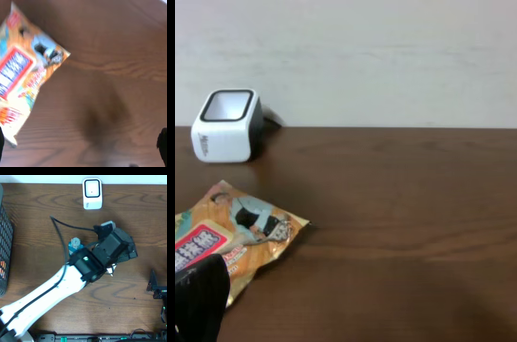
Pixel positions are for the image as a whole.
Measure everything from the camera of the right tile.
**Question:** Where's the scanner at pixel x=227, y=123 relative to the claw, left or right? Tell me briefly.
**Answer:** Confirmed: left.

**Question:** The scanner at pixel x=227, y=123 is how far from the camera in centimetres? Tell me briefly.
**Answer:** Estimated at 45.6 centimetres.

**Question:** In the direction the gripper is pointing, how far off is the packet at pixel x=185, y=252 in centimetres? Tell me briefly.
**Answer:** 14.7 centimetres forward.

**Question:** Lateral offset direction of the packet at pixel x=185, y=252 relative to the TCP: left or right? Tell me briefly.
**Answer:** Left, that's it.

